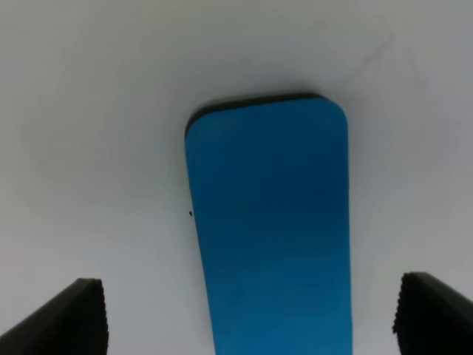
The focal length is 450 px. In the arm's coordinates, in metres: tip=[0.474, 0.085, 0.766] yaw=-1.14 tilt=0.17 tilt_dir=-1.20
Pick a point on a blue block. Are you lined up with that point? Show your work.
Blue block: at (268, 159)
Going straight down, the gripper lands at: (235, 235)
Error right in the picture ≈ 0.012 m
Error up in the picture ≈ 0.026 m
Picture right, in the arm's axes = (cos(yaw), sin(yaw)) = (cos(-1.14), sin(-1.14)) = (0.418, -0.909)
Picture up, in the arm's axes = (-sin(yaw), cos(yaw)) = (0.909, 0.418)
Move = error right · picture right + error up · picture up = 0.012 · (0.418, -0.909) + 0.026 · (0.909, 0.418) = (0.029, 0.000) m
Goal = tip + move = (0.474, 0.085) + (0.029, 0.000) = (0.503, 0.085) m
Distance to move = √(0.029² + 0.000²) = 0.029 m
Lined up (within 0.02 m)? 0.029 ≥ 0.02, so no
